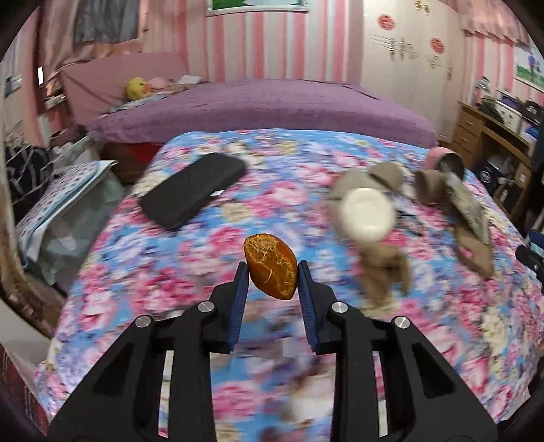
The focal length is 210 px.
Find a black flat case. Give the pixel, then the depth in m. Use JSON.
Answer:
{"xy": [194, 189], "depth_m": 0.245}

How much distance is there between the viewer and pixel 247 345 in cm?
12.6

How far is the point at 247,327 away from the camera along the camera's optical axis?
0.137 meters

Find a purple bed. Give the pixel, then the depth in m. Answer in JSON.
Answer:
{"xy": [272, 105], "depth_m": 0.858}

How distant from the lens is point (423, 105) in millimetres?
1809

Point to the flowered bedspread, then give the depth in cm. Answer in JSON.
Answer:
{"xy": [170, 272], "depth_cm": 16.8}

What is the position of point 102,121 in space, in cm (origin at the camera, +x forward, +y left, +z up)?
(88.7, 105.1, 59.0)

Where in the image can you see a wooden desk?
(490, 136)

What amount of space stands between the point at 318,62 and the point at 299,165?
2.737 meters

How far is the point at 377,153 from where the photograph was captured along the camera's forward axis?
1.137ft

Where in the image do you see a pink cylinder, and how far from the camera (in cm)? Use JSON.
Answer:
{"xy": [445, 163], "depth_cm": 25.1}

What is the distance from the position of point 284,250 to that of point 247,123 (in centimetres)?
89.4

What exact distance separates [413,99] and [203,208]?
8.967ft

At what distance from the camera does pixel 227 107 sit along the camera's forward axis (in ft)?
2.818

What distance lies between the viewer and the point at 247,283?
10.7 centimetres

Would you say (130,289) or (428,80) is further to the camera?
(428,80)

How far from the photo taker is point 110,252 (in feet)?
0.579

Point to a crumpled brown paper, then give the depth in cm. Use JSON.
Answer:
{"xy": [384, 272], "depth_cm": 15.6}

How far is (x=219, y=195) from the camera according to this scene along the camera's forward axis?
25.3cm

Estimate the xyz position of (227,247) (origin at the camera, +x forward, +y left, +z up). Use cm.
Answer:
(19.5, 4.2, -3.0)

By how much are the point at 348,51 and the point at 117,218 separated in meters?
3.024

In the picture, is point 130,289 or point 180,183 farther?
point 180,183

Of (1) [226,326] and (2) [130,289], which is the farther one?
(2) [130,289]
